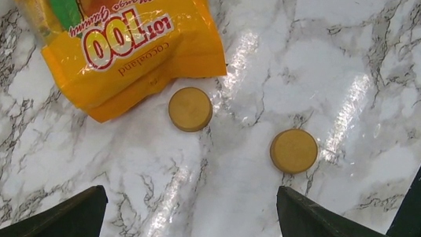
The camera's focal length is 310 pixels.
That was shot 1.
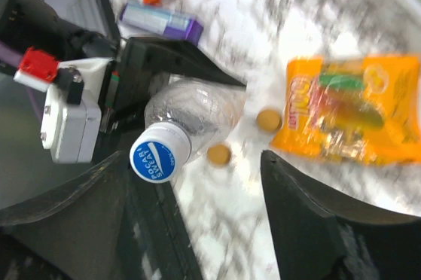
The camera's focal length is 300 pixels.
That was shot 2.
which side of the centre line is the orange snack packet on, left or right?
right
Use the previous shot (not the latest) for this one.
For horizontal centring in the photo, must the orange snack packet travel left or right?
right
